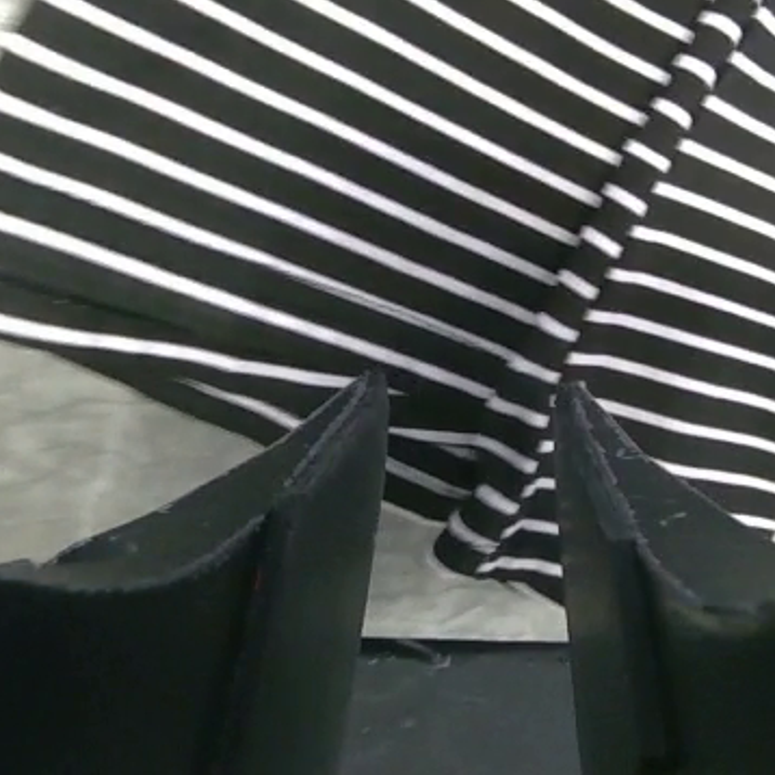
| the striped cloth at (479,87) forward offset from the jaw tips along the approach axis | 6 cm. |
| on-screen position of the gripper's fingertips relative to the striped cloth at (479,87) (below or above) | Below. |
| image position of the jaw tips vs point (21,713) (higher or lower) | Higher. |
